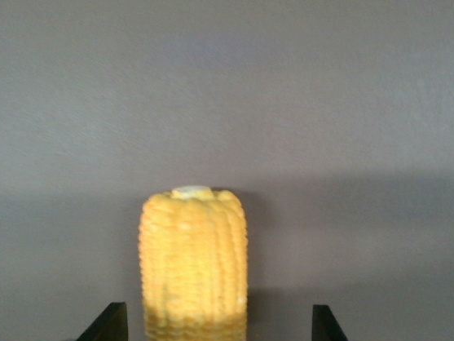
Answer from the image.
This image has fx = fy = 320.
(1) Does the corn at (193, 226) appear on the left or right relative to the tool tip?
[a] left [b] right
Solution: [a] left
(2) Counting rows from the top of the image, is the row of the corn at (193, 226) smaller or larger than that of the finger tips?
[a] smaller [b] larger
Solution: [a] smaller
